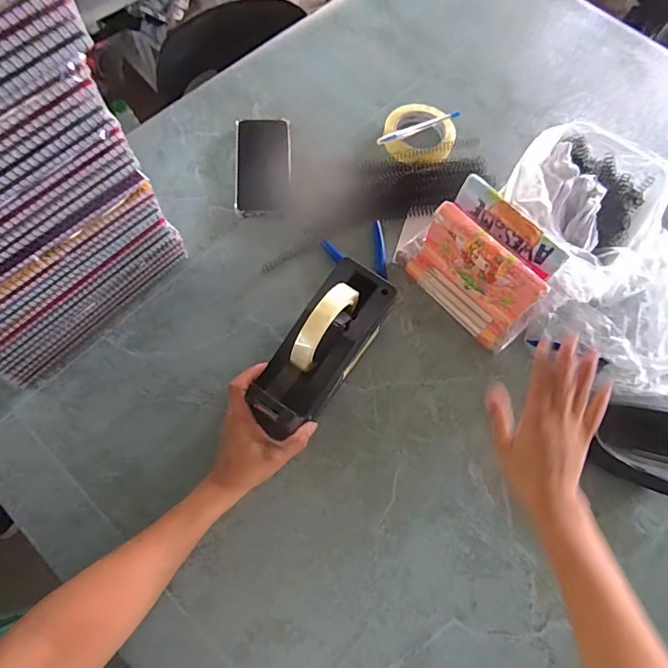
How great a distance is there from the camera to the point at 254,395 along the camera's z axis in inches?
17.54

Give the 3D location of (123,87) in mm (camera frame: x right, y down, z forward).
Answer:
(-765, -895, 1606)

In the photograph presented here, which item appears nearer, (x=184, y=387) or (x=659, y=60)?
(x=184, y=387)

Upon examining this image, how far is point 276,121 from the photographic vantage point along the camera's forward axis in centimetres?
67.0

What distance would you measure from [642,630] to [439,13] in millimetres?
951

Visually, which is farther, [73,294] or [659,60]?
[659,60]

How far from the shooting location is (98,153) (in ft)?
1.289

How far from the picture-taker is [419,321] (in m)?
0.588

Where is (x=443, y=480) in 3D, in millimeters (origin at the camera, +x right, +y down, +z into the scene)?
(128, 170, 513)

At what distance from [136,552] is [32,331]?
0.261 metres

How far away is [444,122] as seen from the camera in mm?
683

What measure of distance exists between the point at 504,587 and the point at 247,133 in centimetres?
68.3

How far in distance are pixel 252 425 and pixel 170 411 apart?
0.454 ft

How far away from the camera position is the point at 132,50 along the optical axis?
5.058ft

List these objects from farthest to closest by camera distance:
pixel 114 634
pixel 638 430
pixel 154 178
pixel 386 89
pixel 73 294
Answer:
1. pixel 386 89
2. pixel 154 178
3. pixel 638 430
4. pixel 73 294
5. pixel 114 634

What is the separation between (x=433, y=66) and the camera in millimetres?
780

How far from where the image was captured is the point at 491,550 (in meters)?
0.488

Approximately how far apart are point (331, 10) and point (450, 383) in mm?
697

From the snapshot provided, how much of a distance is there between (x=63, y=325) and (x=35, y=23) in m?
0.315

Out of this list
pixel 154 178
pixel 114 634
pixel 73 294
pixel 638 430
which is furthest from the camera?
pixel 154 178

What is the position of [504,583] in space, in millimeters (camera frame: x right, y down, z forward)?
(185, 271, 479)

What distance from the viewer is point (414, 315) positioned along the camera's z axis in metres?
0.591

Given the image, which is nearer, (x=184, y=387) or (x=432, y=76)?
(x=184, y=387)
